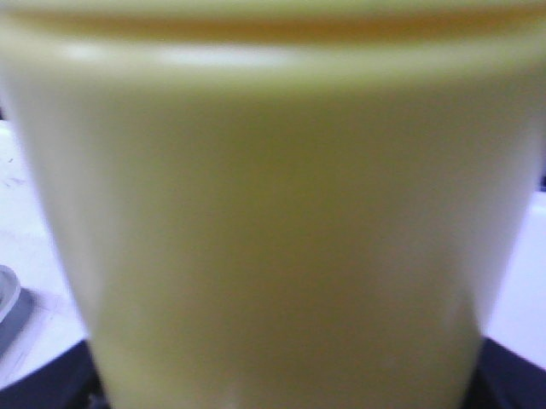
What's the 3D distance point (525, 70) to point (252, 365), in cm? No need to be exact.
About 13 centimetres

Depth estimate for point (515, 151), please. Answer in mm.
About 178 millimetres

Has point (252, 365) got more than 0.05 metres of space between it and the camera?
Yes

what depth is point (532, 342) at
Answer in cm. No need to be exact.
About 22 centimetres

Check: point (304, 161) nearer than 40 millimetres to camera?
No

